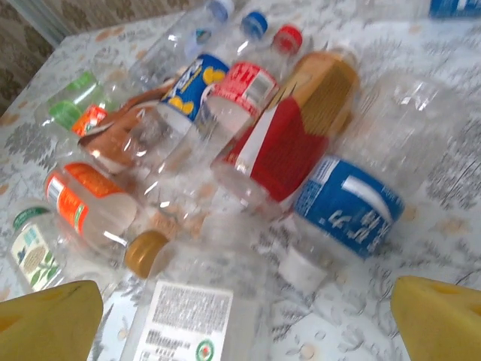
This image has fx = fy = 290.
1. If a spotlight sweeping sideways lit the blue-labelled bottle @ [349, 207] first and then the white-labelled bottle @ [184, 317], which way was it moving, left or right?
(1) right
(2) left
(2)
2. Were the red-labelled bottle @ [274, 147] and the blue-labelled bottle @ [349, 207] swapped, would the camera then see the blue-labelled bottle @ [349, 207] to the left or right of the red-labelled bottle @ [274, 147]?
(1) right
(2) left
(2)
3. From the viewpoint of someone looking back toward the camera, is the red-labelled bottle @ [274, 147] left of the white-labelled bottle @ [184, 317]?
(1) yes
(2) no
(1)
